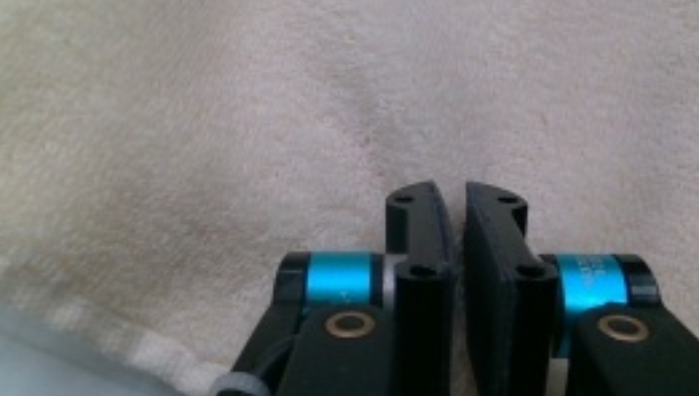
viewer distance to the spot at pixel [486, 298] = 3.2 inches
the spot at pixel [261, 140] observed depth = 4.1 inches
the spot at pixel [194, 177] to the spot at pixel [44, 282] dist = 1.1 inches
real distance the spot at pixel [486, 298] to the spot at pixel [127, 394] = 2.4 inches
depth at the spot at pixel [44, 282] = 3.7 inches
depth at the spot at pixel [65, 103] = 4.1 inches
